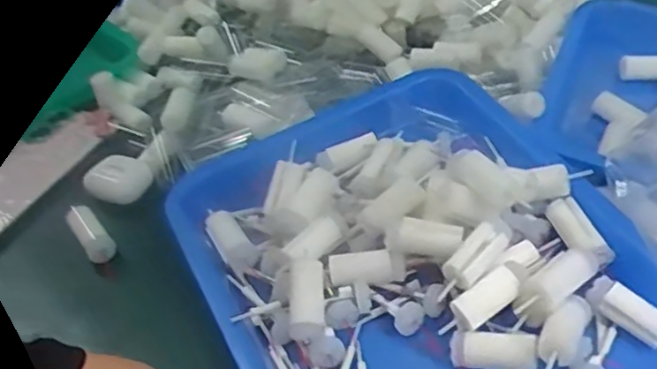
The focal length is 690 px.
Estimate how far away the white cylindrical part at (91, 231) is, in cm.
50.2
